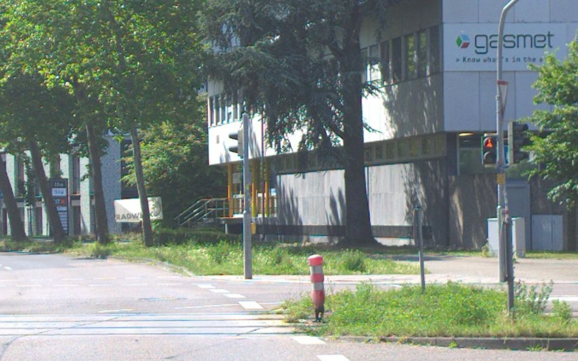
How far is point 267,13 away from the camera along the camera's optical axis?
65.2m

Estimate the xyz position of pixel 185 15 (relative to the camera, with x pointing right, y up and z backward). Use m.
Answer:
(-3.25, 5.10, -65.20)

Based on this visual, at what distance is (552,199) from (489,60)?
550cm

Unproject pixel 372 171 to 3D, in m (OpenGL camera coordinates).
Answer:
(2.74, 0.28, -68.92)

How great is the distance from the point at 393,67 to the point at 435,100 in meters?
4.19

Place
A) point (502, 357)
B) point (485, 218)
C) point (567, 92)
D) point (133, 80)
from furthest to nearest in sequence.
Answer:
point (485, 218)
point (133, 80)
point (567, 92)
point (502, 357)

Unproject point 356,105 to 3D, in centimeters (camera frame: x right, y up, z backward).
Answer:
(213, 232, -6560)

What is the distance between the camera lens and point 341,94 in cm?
6497

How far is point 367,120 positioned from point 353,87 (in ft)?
4.04

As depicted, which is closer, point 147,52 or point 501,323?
point 501,323

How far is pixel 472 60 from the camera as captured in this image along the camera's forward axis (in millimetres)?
66770

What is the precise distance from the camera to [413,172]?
2942 inches

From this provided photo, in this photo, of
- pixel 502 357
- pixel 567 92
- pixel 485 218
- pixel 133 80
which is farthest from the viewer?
pixel 485 218

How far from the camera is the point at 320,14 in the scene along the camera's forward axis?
66.5m

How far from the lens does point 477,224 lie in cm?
6745

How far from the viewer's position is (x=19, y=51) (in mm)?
71363

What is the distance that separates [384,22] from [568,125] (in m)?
21.0

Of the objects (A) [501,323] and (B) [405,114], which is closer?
(A) [501,323]

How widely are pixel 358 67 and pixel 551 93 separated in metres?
6.25

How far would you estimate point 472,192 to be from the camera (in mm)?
67938

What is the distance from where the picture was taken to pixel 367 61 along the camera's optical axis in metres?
66.3

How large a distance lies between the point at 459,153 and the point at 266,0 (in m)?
8.76
